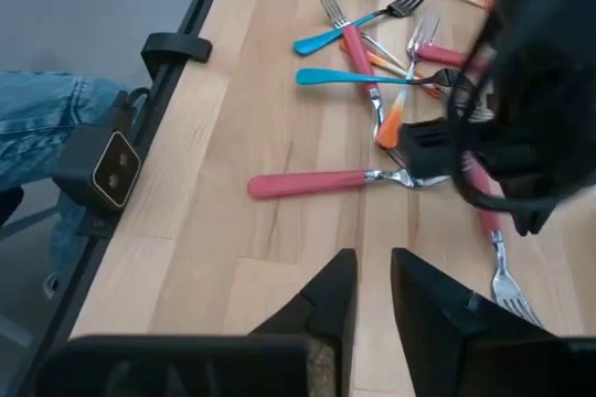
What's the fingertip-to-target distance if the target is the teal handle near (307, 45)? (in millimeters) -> 314 millimetres
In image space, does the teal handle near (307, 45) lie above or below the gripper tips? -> above
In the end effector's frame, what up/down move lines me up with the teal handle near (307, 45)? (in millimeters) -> up: 74 millimetres
